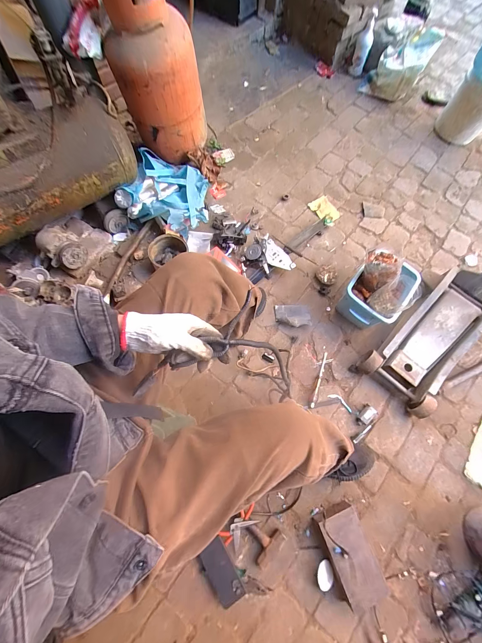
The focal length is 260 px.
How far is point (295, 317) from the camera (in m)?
0.975
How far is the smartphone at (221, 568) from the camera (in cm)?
73.7
